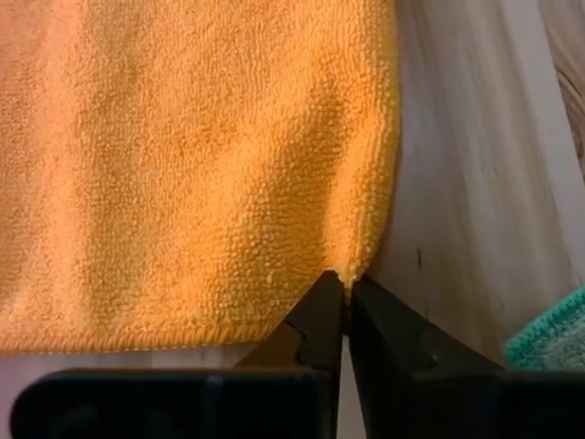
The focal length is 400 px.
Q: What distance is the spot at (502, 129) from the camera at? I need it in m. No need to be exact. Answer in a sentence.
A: The spot at (502, 129) lies at roughly 0.11 m from the camera.
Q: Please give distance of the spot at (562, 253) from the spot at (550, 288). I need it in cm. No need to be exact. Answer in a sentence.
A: Taking depth into account, the spot at (562, 253) and the spot at (550, 288) are 1 cm apart.
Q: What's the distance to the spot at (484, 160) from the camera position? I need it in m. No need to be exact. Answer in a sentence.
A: The camera is separated from the spot at (484, 160) by 0.11 m.
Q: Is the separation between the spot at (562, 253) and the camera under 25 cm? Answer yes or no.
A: Yes
